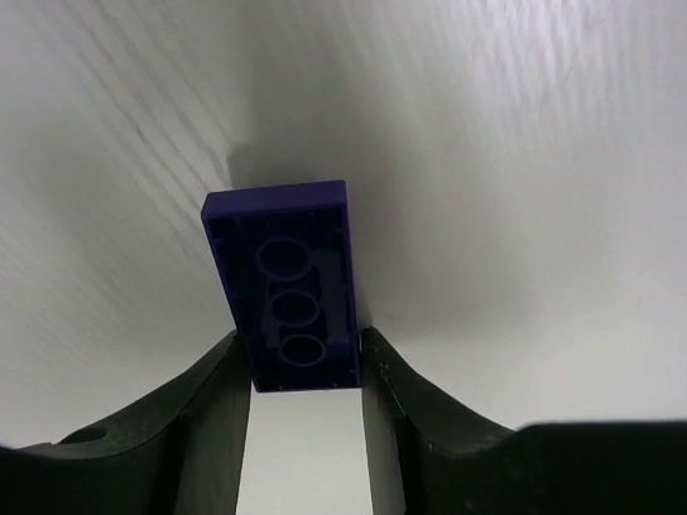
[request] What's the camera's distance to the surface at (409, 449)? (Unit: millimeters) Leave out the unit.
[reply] 67
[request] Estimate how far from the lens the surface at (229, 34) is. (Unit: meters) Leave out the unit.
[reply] 0.103
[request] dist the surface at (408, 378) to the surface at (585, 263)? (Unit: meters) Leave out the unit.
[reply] 0.066
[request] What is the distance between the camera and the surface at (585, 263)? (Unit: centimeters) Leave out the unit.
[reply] 13.6
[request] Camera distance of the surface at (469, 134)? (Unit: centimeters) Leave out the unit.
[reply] 11.5
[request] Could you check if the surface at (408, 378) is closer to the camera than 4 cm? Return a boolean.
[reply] false
